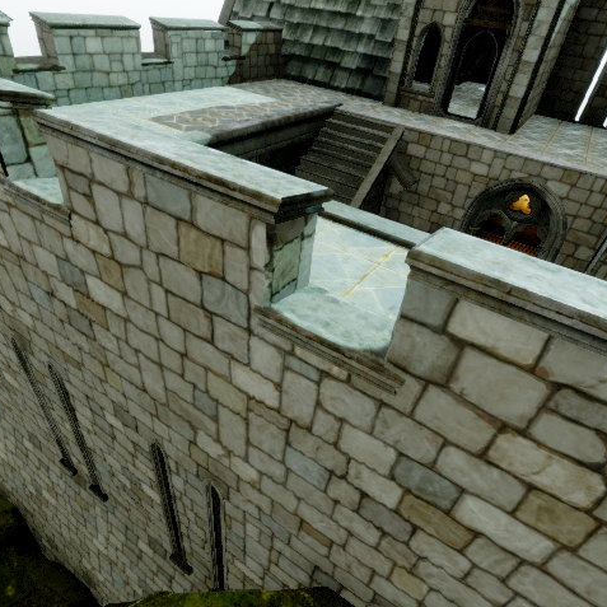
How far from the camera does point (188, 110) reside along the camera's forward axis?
10.7 meters

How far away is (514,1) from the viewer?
10972 mm

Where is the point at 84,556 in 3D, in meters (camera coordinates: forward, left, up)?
(10.13, 5.35, -6.20)

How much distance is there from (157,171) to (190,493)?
174 inches

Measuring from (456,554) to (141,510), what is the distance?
6.16 m

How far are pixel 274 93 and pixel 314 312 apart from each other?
12.8 m

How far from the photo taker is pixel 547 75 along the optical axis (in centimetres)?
1416

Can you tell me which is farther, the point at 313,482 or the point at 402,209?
the point at 402,209

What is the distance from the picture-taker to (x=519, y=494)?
7.86 ft

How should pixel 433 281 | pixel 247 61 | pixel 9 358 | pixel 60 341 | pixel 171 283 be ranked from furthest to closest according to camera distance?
pixel 247 61
pixel 9 358
pixel 60 341
pixel 171 283
pixel 433 281

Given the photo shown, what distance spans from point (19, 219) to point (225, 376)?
2.88 metres

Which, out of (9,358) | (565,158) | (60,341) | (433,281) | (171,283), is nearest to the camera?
(433,281)

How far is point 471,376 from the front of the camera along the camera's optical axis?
2.21m

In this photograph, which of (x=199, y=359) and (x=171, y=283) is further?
(x=199, y=359)

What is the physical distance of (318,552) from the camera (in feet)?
13.9

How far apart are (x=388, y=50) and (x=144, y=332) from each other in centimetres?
1459

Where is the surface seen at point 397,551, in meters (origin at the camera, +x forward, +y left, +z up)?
(3.42, -0.80, -2.09)

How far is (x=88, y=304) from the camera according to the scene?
4448 millimetres

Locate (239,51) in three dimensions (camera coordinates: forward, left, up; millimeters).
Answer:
(13837, 2147, 8551)

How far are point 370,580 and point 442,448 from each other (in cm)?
223

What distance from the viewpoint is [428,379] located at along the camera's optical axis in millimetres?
2370

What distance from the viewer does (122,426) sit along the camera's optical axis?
226 inches
